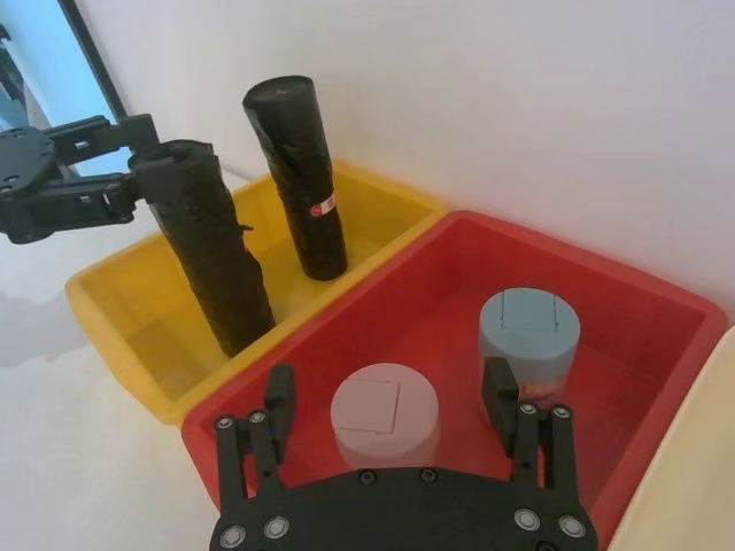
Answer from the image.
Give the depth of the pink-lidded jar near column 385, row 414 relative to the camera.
Approximately 19.9cm.
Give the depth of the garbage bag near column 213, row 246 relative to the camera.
Approximately 26.8cm.
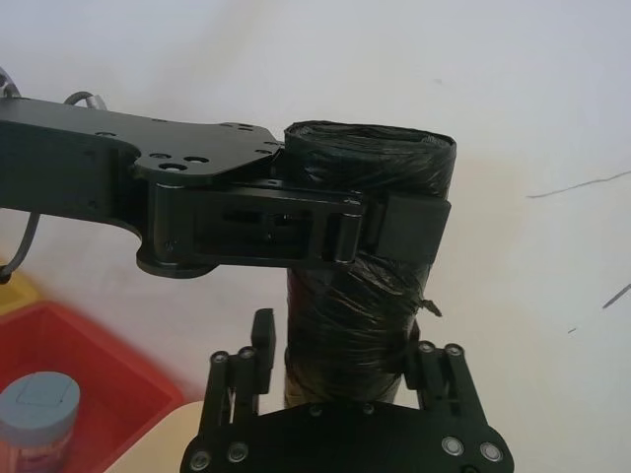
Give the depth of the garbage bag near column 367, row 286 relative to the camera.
Approximately 11.9cm.
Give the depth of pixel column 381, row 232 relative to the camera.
Approximately 11.1cm.
